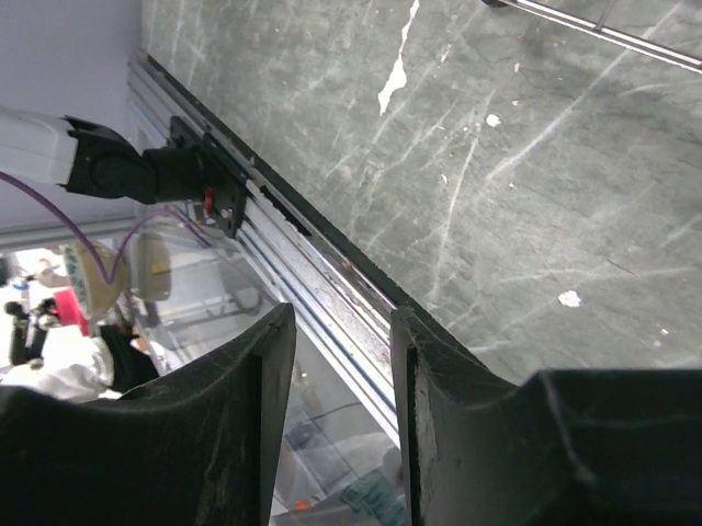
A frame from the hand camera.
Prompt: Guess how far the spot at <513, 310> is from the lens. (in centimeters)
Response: About 25.4cm.

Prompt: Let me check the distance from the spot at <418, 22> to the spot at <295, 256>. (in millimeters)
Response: Around 232mm, point to point.

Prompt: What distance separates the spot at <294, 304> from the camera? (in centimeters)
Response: Depth: 43.4cm.

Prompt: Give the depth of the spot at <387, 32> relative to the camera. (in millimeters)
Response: I'd estimate 286mm.

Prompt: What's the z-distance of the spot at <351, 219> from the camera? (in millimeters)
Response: About 348mm.

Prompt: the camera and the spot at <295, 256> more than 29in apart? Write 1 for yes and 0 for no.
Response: 0

